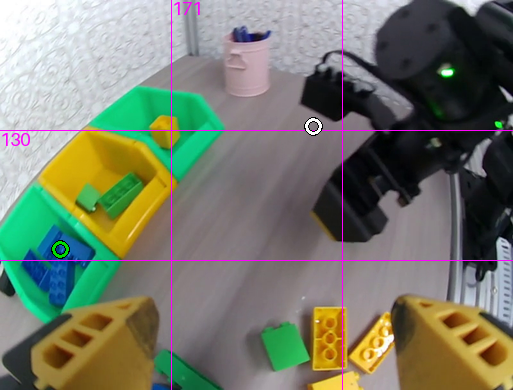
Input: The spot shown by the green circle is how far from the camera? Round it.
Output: 24 centimeters
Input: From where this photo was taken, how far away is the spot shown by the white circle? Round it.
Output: 45 centimeters
